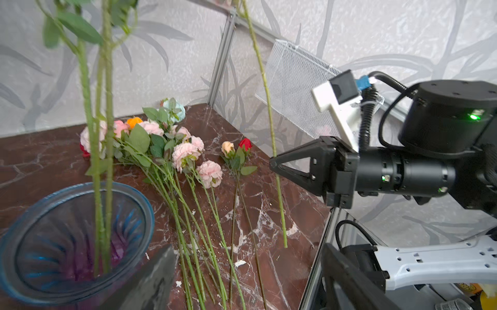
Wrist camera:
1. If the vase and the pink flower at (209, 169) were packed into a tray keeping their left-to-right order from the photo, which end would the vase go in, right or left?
left
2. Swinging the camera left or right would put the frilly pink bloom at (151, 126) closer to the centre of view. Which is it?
left
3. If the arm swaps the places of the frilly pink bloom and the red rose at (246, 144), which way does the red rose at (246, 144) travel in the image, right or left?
left
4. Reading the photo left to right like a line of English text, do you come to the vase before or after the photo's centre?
before
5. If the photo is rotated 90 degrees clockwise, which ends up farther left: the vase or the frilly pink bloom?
the vase
